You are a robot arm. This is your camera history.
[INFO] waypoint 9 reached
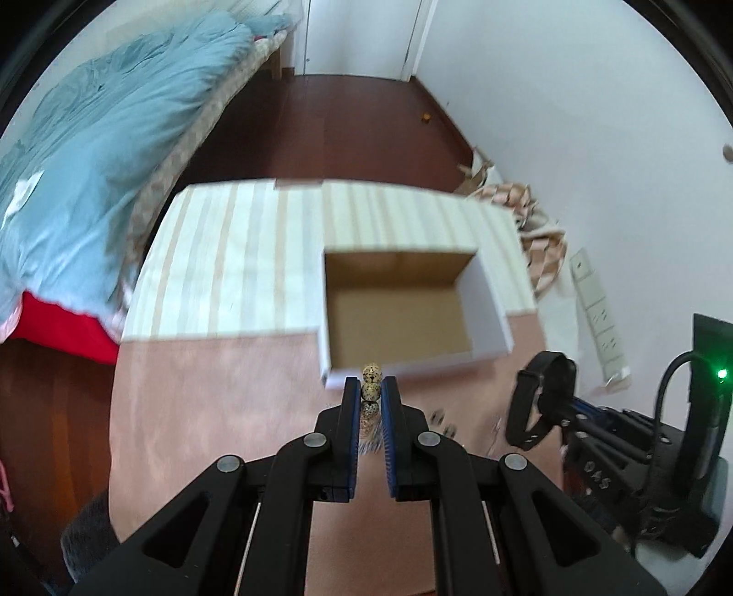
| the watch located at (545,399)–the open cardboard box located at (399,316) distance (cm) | 19.0 |
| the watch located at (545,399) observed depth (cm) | 17.6 |
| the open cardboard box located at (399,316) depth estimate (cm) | 32.5 |
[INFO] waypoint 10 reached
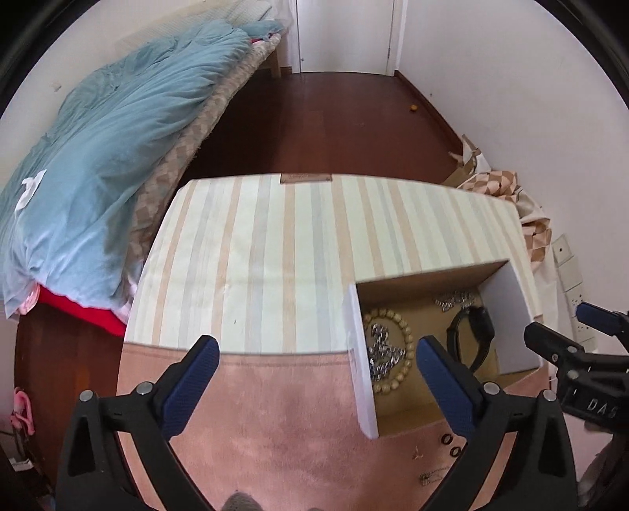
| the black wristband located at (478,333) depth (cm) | 21.6 |
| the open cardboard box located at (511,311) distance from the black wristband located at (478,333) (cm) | 4.6 |
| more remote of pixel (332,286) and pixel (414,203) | pixel (414,203) |
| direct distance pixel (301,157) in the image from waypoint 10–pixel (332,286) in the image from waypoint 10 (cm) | 94.3 |
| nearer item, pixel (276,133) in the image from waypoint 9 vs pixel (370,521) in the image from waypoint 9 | pixel (370,521) in the image from waypoint 9 |
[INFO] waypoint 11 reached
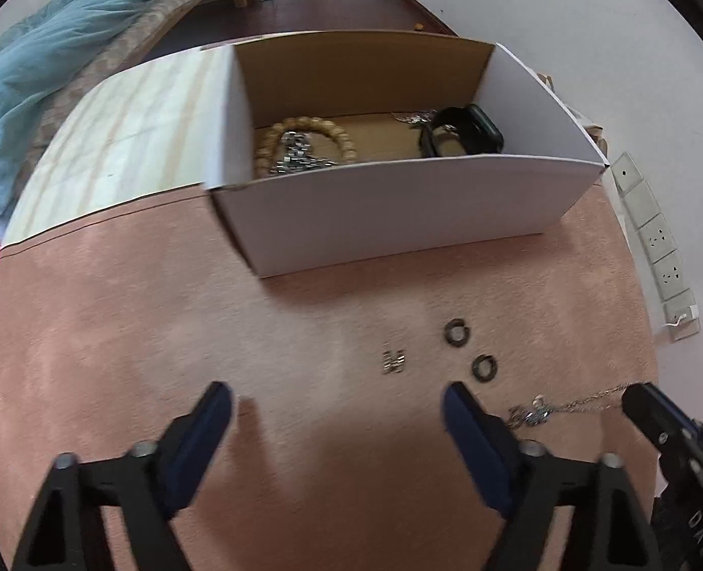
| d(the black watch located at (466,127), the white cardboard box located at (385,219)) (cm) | 11.5 |
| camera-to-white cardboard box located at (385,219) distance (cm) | 12.4 |
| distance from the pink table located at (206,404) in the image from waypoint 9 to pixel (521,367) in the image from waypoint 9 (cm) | 37.9 |
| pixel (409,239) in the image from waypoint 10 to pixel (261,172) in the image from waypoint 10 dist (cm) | 88.1 |
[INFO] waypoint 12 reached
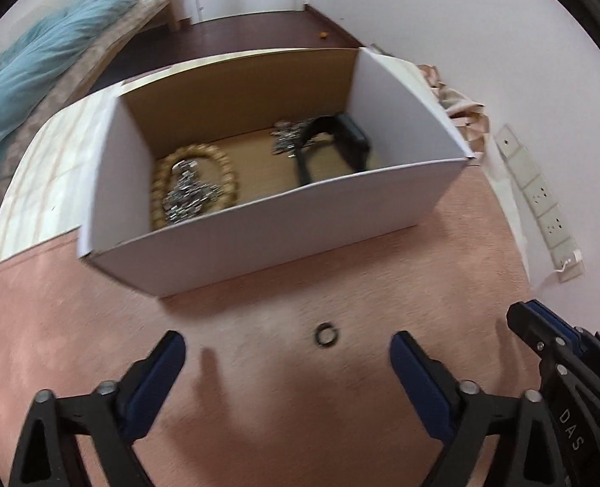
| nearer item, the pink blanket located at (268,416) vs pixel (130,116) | pink blanket located at (268,416) |
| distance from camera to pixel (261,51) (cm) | 27.5 |
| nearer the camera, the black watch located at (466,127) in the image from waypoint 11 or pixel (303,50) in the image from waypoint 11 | pixel (303,50) in the image from waypoint 11 |
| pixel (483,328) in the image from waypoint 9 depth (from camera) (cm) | 30.8 |
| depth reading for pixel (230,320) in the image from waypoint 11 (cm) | 14.2 |
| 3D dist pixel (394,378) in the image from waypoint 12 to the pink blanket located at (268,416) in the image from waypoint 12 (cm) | 7.4 |
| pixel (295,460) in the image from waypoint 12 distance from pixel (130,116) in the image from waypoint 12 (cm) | 24.0 |
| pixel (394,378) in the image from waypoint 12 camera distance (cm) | 12.8 |
